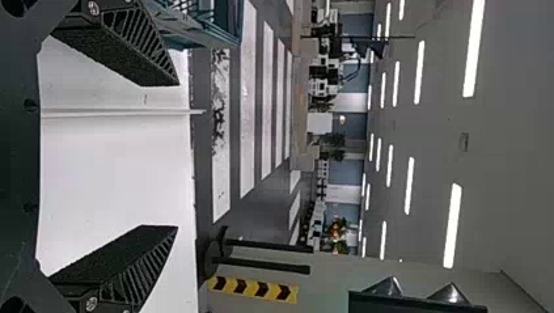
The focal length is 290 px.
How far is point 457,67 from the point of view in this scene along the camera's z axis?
4011mm

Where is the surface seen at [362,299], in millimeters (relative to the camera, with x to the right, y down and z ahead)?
(478, 802, 1584)

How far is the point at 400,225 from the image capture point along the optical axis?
6.68 meters

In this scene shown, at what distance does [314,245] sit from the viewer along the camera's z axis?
9207 millimetres

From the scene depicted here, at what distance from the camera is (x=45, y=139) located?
302 mm

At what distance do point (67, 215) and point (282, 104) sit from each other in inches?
203.39

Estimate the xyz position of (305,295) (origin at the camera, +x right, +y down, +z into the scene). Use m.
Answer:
(0.240, 1.153, 2.347)

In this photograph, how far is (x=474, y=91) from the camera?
344.1 cm

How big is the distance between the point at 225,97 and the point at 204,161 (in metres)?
0.71

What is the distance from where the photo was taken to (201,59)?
2170 millimetres

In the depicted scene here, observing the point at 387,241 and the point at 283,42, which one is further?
the point at 387,241

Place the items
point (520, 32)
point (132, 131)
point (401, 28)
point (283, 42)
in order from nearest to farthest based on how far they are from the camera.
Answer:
1. point (132, 131)
2. point (520, 32)
3. point (283, 42)
4. point (401, 28)

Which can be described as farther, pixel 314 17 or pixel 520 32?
pixel 314 17

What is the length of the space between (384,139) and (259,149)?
6722mm

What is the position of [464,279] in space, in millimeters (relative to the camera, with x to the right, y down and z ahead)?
(1718, 1131, 2576)

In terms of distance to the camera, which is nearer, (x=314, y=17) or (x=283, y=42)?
(x=283, y=42)

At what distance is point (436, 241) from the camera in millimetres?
4395

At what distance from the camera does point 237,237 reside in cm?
323.9

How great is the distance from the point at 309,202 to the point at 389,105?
18.863 ft

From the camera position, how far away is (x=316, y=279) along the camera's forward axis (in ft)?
8.44

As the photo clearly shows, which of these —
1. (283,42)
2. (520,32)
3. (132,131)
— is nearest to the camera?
(132,131)

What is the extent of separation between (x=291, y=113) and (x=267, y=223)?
9.118 feet

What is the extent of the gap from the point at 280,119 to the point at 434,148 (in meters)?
2.71
